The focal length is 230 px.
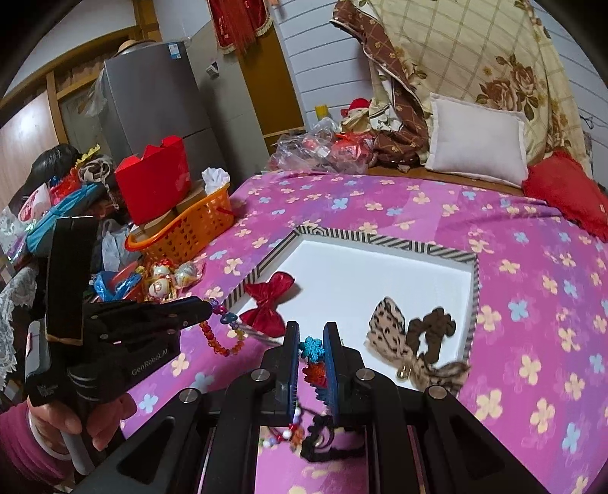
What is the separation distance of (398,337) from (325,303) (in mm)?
125

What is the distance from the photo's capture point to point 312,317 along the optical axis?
320 millimetres

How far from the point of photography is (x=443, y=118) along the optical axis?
2.155 ft

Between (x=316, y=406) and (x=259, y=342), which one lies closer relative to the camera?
(x=316, y=406)

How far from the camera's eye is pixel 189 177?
0.55 metres

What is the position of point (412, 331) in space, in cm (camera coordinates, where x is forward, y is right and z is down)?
(24.6, 12.3, 7.2)

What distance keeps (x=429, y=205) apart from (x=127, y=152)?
1332 mm

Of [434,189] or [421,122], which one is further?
[421,122]

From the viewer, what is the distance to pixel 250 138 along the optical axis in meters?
1.39

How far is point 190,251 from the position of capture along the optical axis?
54.7 centimetres

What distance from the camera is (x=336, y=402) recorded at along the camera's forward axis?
68 millimetres

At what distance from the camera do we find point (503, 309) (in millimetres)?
235

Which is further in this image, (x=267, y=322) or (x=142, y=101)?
(x=142, y=101)

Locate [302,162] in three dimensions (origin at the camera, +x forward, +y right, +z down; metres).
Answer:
(0.844, -0.013, -0.417)

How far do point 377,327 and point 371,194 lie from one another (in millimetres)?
418

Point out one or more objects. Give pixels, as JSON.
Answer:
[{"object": "colourful snowflake bracelet", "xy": [314, 348]}]

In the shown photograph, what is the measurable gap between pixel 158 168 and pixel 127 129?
808mm

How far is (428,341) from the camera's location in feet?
0.75
